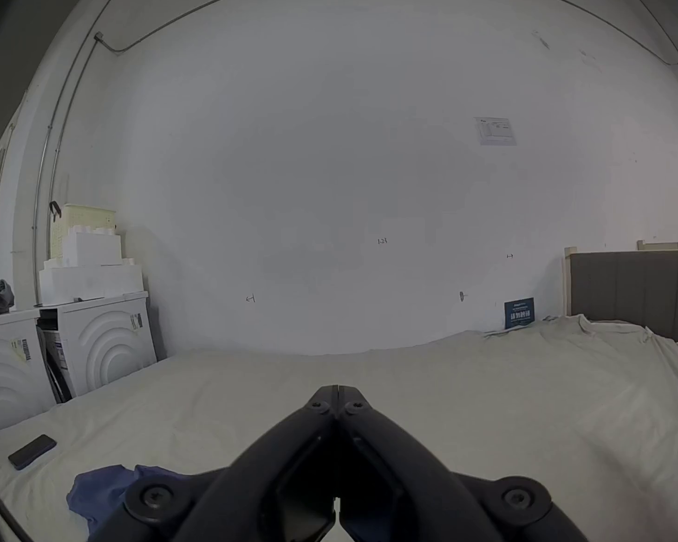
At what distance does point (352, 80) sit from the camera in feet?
3.733

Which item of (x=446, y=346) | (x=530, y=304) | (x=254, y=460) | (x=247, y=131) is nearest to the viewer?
(x=254, y=460)

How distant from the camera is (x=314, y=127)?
45.94 inches

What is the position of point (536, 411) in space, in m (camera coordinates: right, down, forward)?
(0.437, 0.309, 0.419)

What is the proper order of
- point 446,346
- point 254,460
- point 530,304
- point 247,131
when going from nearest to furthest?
point 254,460 → point 446,346 → point 530,304 → point 247,131

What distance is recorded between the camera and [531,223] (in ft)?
3.504

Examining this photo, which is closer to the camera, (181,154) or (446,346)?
(446,346)

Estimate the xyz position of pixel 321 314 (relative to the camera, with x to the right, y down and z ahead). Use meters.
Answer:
(-0.079, 0.197, 1.182)

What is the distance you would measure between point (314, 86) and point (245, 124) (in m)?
0.417

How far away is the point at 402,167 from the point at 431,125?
0.279m

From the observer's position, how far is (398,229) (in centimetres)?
114.1

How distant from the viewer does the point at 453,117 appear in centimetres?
109.5

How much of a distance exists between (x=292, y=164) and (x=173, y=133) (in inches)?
33.71

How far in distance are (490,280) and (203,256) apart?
55.99 inches

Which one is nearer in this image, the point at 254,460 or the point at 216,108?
the point at 254,460

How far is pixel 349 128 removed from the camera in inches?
45.27

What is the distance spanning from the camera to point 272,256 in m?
1.205

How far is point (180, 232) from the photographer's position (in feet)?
4.142

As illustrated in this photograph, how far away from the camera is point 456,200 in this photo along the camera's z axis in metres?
1.110

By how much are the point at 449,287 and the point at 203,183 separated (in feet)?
4.413

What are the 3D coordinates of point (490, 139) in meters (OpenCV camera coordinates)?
(0.758, -0.661, 1.079)

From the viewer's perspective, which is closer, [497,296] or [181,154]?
[497,296]

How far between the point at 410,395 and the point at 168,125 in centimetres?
187.6
